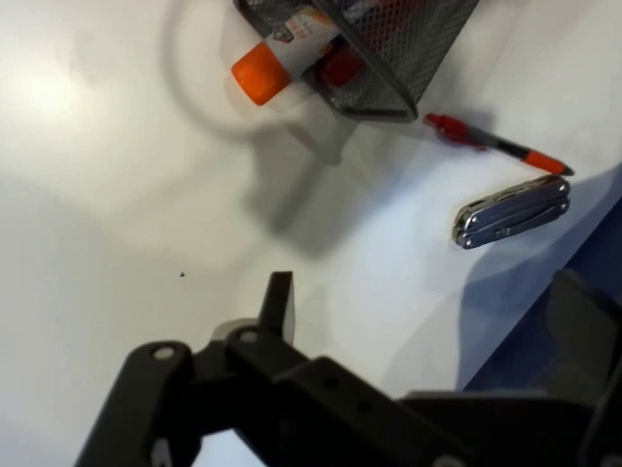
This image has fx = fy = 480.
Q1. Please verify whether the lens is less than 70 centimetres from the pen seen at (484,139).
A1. yep

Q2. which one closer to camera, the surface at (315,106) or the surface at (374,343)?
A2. the surface at (315,106)

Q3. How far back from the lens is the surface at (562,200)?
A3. 37.5 centimetres

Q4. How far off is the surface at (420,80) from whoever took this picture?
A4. 28.4 centimetres

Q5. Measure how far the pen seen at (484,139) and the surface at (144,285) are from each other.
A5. 26.1 centimetres

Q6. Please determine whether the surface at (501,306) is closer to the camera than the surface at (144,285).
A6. nope

